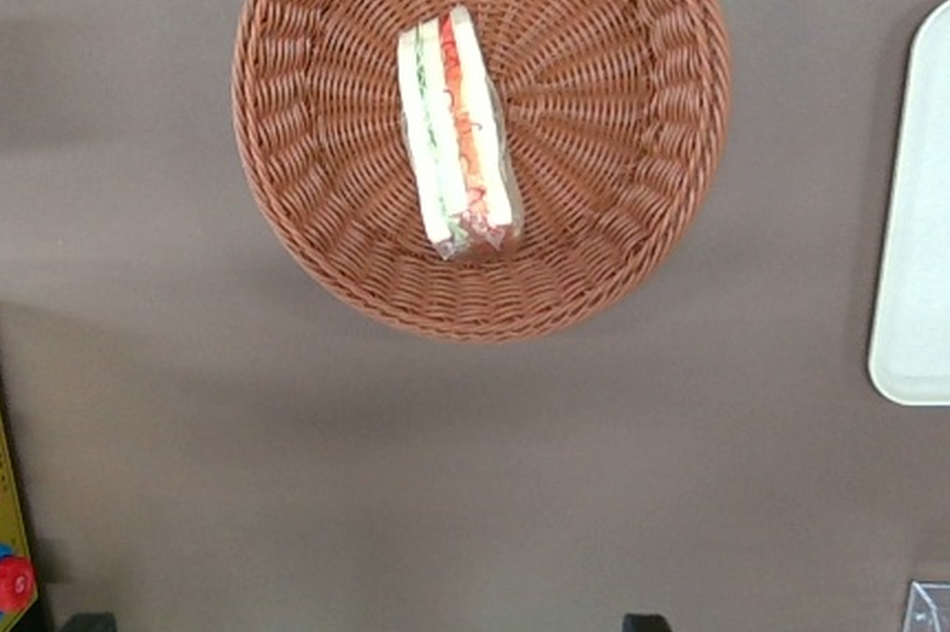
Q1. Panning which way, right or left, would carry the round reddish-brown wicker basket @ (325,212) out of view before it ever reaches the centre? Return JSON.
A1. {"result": "right"}

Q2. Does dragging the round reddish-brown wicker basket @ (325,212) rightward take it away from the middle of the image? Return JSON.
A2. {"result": "no"}

